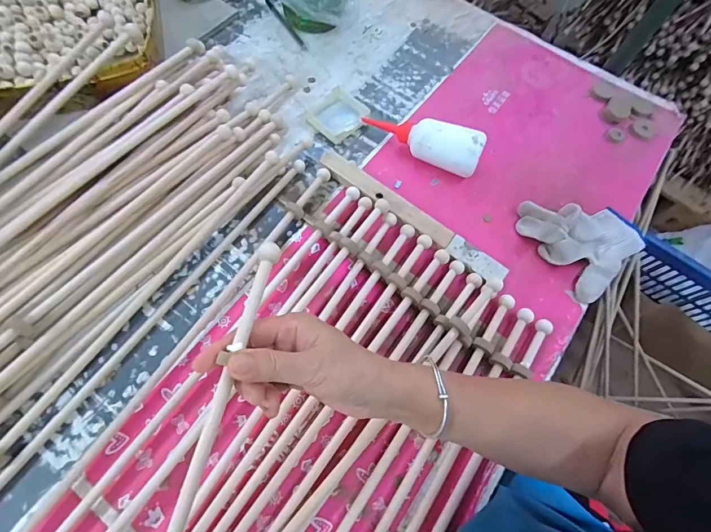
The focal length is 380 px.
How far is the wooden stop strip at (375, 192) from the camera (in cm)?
51.7
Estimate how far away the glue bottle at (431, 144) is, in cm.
53.8
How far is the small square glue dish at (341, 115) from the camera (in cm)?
58.1
